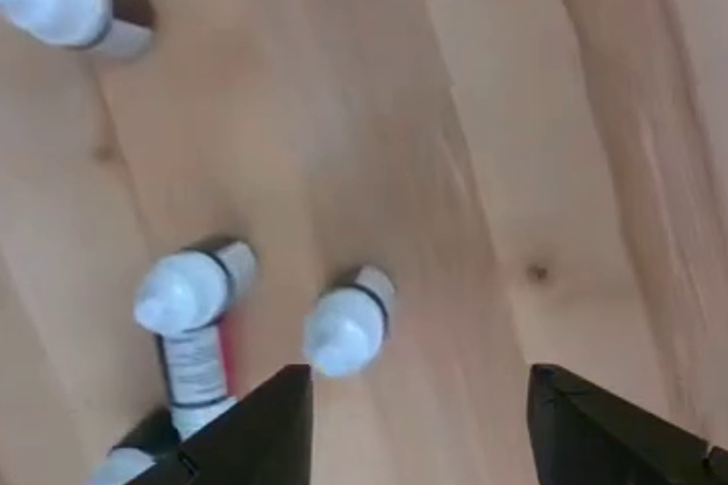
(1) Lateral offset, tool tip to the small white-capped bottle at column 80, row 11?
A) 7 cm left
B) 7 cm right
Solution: A
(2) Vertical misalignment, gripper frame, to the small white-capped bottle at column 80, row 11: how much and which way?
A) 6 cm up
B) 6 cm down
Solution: A
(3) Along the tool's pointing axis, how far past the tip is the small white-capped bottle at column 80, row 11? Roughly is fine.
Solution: 5 cm
